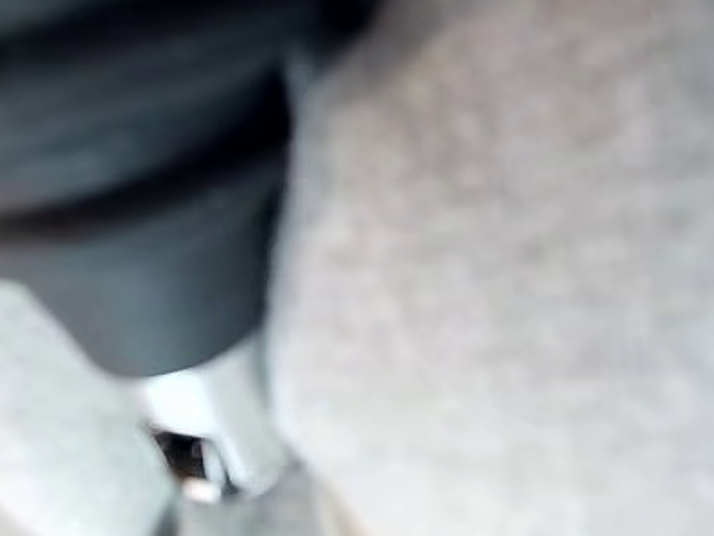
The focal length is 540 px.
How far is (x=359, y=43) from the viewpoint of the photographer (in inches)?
2.42

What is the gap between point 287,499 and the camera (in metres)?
0.084

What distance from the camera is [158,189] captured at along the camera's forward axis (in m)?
0.056

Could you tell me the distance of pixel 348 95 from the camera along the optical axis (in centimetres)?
6.1

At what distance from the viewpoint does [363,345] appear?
0.062 metres

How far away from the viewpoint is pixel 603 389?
5.2 cm

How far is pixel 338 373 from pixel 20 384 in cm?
5.6

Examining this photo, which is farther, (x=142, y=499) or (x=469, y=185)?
(x=142, y=499)

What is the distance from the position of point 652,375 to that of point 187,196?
4.8 cm

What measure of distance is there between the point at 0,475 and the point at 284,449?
0.169 ft

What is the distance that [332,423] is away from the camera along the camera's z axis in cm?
6.7

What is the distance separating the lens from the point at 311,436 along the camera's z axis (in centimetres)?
7.0

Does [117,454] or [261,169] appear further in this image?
[117,454]

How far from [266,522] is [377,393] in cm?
3.7

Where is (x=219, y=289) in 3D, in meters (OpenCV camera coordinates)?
(-0.017, 0.003, 0.066)

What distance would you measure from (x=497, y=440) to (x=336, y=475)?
2.4cm

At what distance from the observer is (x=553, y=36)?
53mm

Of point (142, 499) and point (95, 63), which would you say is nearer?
point (95, 63)

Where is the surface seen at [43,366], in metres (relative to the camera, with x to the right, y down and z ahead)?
(-0.051, 0.016, 0.082)

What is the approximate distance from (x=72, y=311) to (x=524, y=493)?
5.4 cm

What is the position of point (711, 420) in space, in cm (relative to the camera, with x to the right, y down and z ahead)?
(3.0, 1.3, 4.9)
